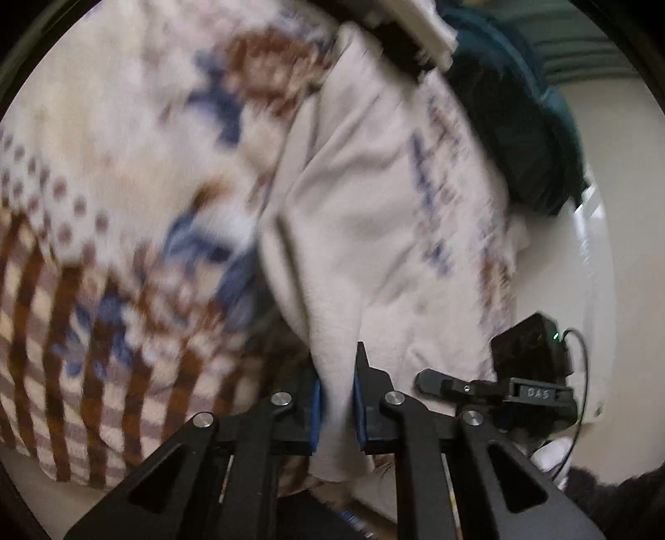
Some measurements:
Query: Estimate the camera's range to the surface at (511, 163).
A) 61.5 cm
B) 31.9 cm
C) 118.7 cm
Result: A)
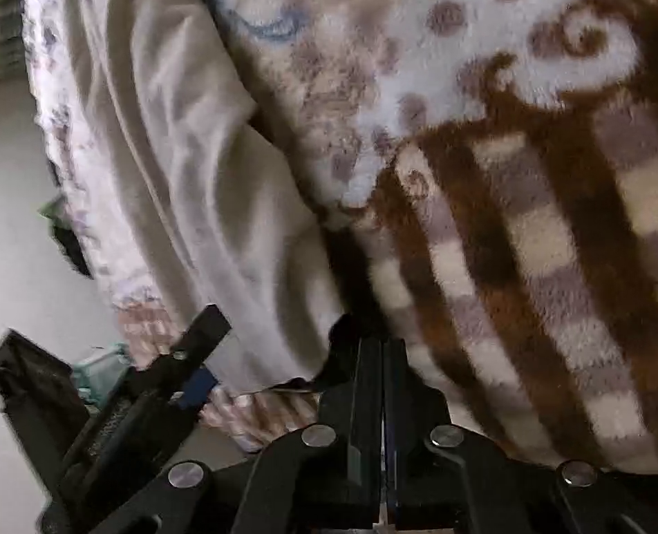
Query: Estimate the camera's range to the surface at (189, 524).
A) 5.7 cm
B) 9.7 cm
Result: A)
